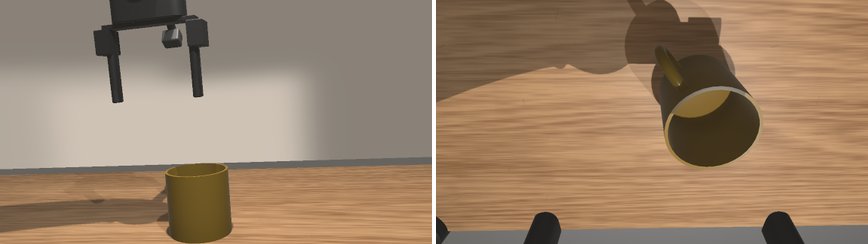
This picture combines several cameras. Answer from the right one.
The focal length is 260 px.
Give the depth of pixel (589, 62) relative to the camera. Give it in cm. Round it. ~27 centimetres
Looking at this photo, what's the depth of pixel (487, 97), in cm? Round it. ~29 centimetres
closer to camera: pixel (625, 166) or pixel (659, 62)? Pixel (659, 62)
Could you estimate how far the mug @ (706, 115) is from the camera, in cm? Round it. ~30 centimetres
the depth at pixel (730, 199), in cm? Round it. ~39 centimetres
